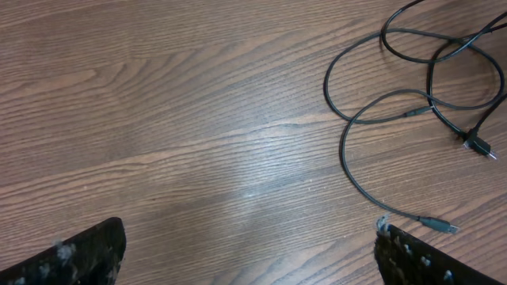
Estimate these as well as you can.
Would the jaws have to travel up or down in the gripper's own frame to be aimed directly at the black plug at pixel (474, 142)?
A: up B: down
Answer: B
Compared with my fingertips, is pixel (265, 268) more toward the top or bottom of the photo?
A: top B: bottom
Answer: B
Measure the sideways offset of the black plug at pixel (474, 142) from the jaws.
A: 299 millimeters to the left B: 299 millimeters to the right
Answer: B
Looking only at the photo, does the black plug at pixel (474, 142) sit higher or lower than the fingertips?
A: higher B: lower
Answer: A
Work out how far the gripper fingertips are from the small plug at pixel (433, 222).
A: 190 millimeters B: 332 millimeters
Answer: B
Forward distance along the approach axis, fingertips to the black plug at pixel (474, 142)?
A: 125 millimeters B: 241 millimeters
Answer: B
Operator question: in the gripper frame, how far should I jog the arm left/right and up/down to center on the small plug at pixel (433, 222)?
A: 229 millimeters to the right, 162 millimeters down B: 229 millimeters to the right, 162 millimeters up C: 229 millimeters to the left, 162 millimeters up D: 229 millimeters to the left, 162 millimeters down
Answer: A
